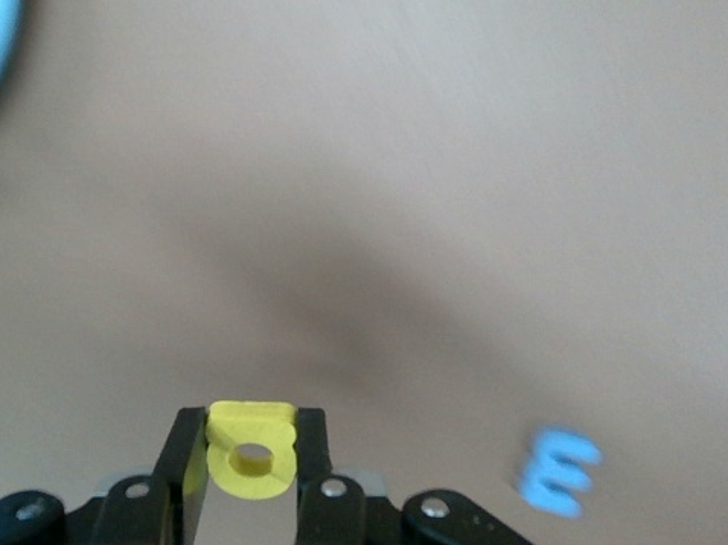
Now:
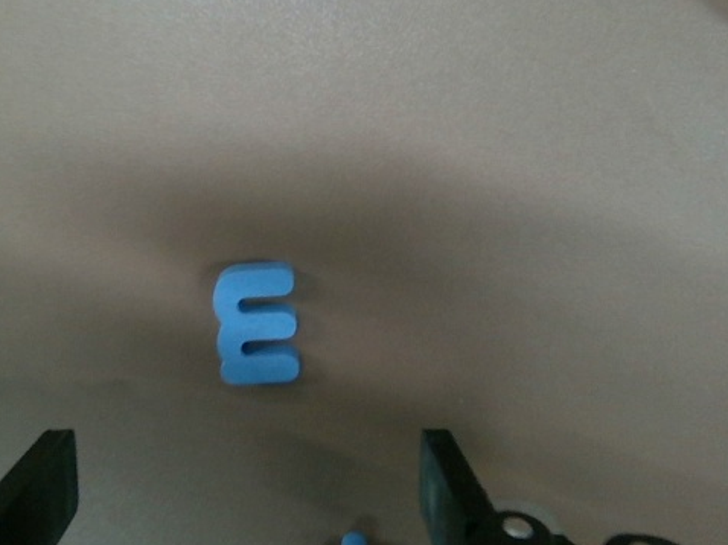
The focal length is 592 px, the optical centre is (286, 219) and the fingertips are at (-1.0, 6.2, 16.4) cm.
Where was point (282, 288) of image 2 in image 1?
[588, 457]
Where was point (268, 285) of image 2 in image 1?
[579, 452]
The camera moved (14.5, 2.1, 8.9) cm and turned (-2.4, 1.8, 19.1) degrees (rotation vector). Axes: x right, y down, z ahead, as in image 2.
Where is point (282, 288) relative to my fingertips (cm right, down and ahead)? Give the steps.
Match in image 1: (588, 457)
Lens distortion: small
With the camera's turn undone = (588, 457) rotated by (2.4, -1.8, -19.1) degrees = (617, 320)
Parallax in x = 617 - 282 = 335 px
Pixels from centre = 617 - 286 = 331 px
Depth = (focal length * move right - pixels from centre * move ahead) / parallax = (592 * 14.5 - 331 * 8.9) / 335 = (8584 - 2945.9) / 335 = 5638.1 / 335 = 16.8 cm
Right of the camera = (x - centre x) * depth / focal length = (282 - 286) * 16.8 / 592 = -0.1 cm
Down from the camera = (y - centre y) * depth / focal length = (288 - 219) * 16.8 / 592 = 2.0 cm
From the fingertips = (right, down, depth) - fingertips = (-0.1, 2.0, 16.8) - (-1.0, 6.2, 16.4) = (0.9, -4.2, 0.4) cm
Between the fingers? no
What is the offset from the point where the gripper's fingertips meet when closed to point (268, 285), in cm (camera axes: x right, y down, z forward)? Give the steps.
Match in image 1: (579, 452)
Lens distortion: small
With the camera's turn undone = (579, 452) rotated by (2.4, -1.8, -19.1) degrees = (607, 319)
Parallax in x = 607 - 268 = 339 px
Pixels from centre = 607 - 286 = 321 px
Depth = (focal length * move right - pixels from centre * move ahead) / parallax = (592 * 14.5 - 321 * 8.9) / 339 = (8584 - 2856.9) / 339 = 5727.1 / 339 = 16.9 cm
Right of the camera = (x - centre x) * depth / focal length = (268 - 286) * 16.9 / 592 = -0.5 cm
Down from the camera = (y - centre y) * depth / focal length = (285 - 219) * 16.9 / 592 = 1.9 cm
From the fingertips = (right, down, depth) - fingertips = (-0.5, 1.9, 16.9) - (-1.0, 6.2, 16.4) = (0.5, -4.3, 0.5) cm
Between the fingers? no
